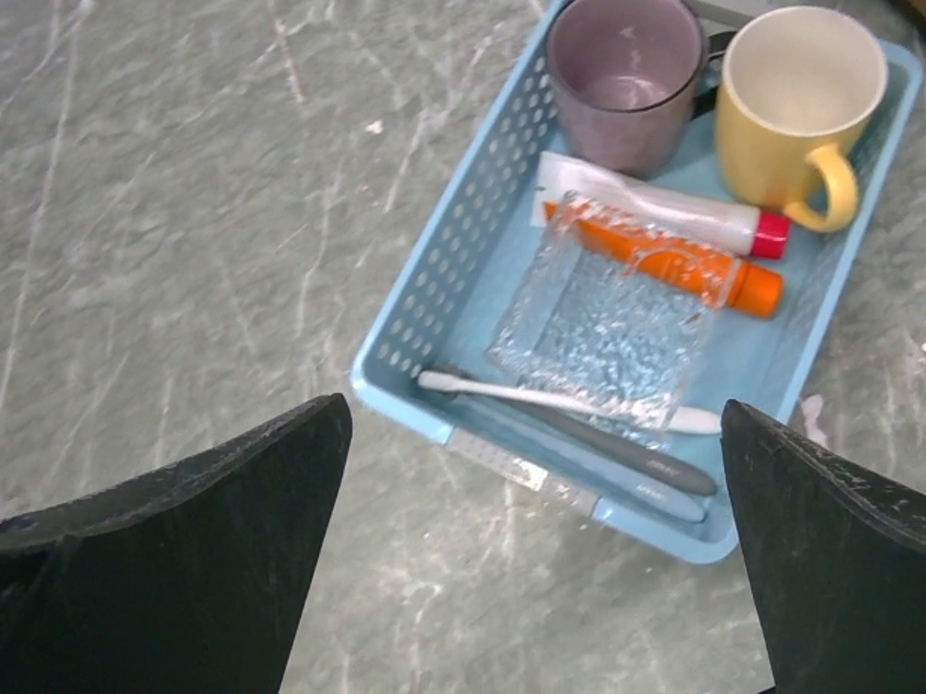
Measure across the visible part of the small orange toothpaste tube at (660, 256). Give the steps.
Physical size ≈ 13.0 cm
Opposite edges: (572, 222), (777, 301)
Apparent size = √((777 − 572)² + (301 − 222)²) = 220 px
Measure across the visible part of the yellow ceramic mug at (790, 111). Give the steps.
Physical size ≈ 7.3 cm
Opposite edges: (719, 95), (862, 129)
Apparent size = √((862 − 719)² + (129 − 95)²) = 147 px
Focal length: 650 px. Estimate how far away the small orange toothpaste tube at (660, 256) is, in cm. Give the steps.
Distance = focal length × physical size / apparent size = 650 × 13.0 / 220 = 38.4 cm
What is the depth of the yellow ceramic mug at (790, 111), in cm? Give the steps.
Distance = focal length × physical size / apparent size = 650 × 7.3 / 147 = 32.3 cm
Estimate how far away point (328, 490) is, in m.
0.137
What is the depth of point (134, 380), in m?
0.442
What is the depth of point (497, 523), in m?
0.391
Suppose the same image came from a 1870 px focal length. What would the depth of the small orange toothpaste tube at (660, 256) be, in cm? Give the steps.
Distance = focal length × physical size / apparent size = 1870 × 13.0 / 220 = 110.5 cm
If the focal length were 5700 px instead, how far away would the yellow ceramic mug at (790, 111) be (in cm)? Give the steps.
Distance = focal length × physical size / apparent size = 5700 × 7.3 / 147 = 283.1 cm
